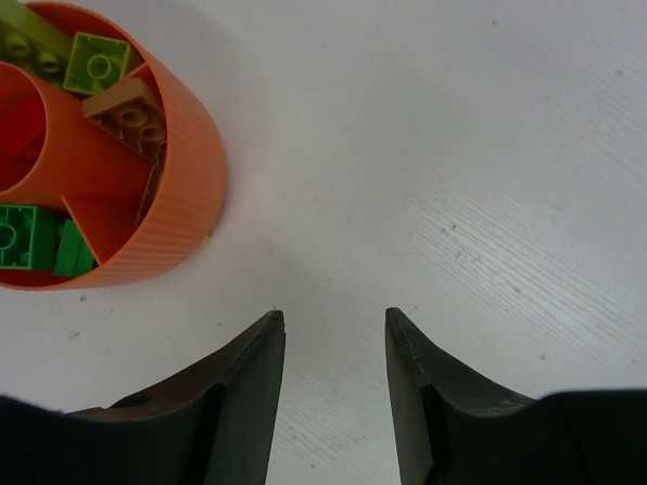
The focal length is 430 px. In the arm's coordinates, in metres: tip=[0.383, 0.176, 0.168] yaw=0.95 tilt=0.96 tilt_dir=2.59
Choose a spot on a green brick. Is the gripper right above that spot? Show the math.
Green brick: pixel (35, 46)
Going straight down, the gripper lands at: (364, 308)
Offset right in the picture ~ -0.156 m
Offset up in the picture ~ 0.137 m
Picture right, in the arm's axes = (cos(yaw), sin(yaw)) = (cos(0.95), sin(0.95)) = (0.582, 0.813)
Picture up, in the arm's axes = (-sin(yaw), cos(yaw)) = (-0.813, 0.582)
Move = offset right * picture right + offset up * picture up = -0.156 * (0.582, 0.813) + 0.137 * (-0.813, 0.582) = (-0.202, -0.047) m
Target = tip + move = (0.383, 0.176) + (-0.202, -0.047) = (0.181, 0.129) m
Distance to move = sqrt((-0.202)**2 + (-0.047)**2) = 0.207 m
Lined up (within 0.02 m)? 0.207 >= 0.02, so no
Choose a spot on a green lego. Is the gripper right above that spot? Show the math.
Green lego: pixel (27, 227)
Going straight down, the gripper lands at: (364, 308)
Offset right in the picture ~ -0.165 m
Offset up in the picture ~ 0.047 m
Picture right, in the arm's axes = (cos(yaw), sin(yaw)) = (cos(0.95), sin(0.95)) = (0.582, 0.813)
Picture up, in the arm's axes = (-sin(yaw), cos(yaw)) = (-0.813, 0.582)
Move = offset right * picture right + offset up * picture up = -0.165 * (0.582, 0.813) + 0.047 * (-0.813, 0.582) = (-0.134, -0.107) m
Target = tip + move = (0.383, 0.176) + (-0.134, -0.107) = (0.249, 0.069) m
Distance to move = sqrt((-0.134)**2 + (-0.107)**2) = 0.171 m
Lined up (within 0.02 m)? 0.171 >= 0.02, so no
